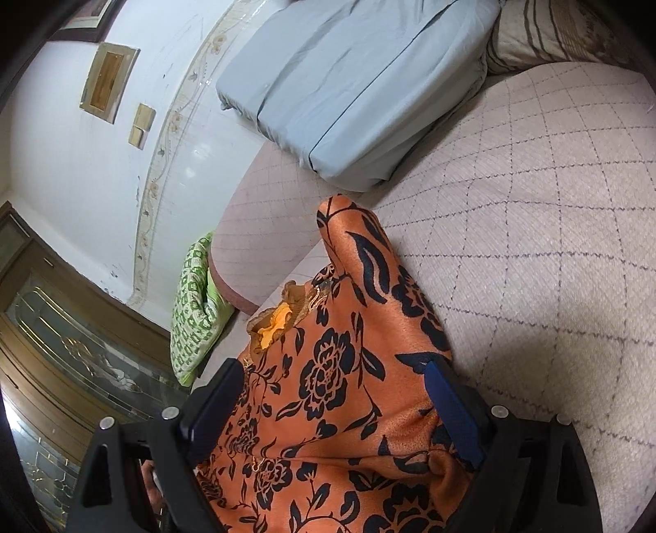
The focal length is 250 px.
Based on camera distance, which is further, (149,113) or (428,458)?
(149,113)

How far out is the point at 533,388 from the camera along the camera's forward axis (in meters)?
0.07

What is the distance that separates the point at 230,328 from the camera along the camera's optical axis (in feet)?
2.31

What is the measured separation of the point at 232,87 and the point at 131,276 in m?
1.22

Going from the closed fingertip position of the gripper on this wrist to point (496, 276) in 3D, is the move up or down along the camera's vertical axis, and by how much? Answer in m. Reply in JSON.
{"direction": "up", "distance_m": 0.042}

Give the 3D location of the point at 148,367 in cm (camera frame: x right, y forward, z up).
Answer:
(-104.3, 110.7, -45.7)

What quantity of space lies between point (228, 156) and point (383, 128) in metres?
0.61

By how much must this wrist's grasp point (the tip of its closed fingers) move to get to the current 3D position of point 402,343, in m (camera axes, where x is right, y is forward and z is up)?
(0.037, 0.001, 0.006)

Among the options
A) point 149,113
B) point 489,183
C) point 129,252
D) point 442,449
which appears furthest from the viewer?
point 129,252

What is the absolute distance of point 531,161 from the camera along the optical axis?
4.78 inches

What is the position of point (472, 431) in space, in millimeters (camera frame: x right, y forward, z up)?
(45, 62, -47)

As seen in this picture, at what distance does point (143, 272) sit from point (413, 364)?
137.3 centimetres

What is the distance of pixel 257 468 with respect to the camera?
20.6 centimetres

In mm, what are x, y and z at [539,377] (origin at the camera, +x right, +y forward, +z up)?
(88, 75, -38)

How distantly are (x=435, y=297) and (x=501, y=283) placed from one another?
0.159 ft

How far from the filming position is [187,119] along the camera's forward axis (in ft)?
1.84

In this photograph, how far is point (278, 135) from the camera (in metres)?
0.26

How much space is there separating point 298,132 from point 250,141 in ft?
1.63

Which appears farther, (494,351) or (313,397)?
(313,397)

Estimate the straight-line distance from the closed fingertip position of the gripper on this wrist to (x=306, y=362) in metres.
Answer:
0.12

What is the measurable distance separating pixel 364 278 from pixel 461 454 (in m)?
0.11

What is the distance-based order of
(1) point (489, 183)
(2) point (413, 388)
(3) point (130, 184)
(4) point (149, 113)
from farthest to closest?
(3) point (130, 184)
(4) point (149, 113)
(1) point (489, 183)
(2) point (413, 388)

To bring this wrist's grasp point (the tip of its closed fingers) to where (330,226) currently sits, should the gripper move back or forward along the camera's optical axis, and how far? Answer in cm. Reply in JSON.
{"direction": "forward", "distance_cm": 3.3}

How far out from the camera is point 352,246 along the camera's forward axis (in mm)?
151

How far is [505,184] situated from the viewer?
139 millimetres

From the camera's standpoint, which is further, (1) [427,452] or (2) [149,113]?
(2) [149,113]

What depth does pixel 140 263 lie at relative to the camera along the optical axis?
1.00 meters
